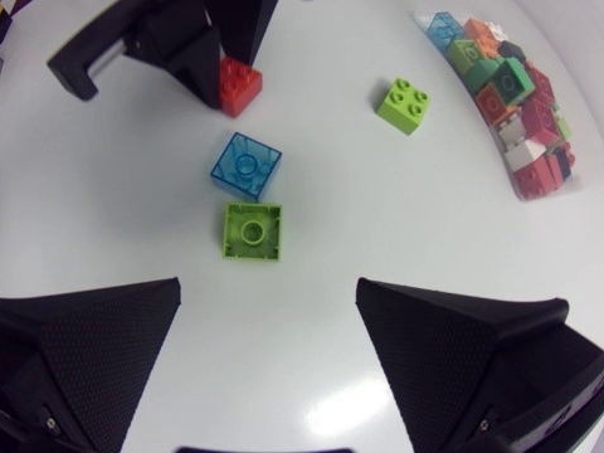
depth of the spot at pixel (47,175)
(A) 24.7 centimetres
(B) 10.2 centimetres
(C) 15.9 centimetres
(C) 15.9 centimetres

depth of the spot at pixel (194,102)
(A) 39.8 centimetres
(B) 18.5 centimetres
(B) 18.5 centimetres

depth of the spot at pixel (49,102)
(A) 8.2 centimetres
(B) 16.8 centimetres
(B) 16.8 centimetres

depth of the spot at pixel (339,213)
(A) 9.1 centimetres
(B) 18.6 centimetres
(B) 18.6 centimetres

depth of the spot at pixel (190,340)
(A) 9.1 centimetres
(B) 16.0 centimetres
(B) 16.0 centimetres

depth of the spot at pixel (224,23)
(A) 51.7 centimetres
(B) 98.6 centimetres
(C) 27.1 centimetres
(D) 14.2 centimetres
(D) 14.2 centimetres

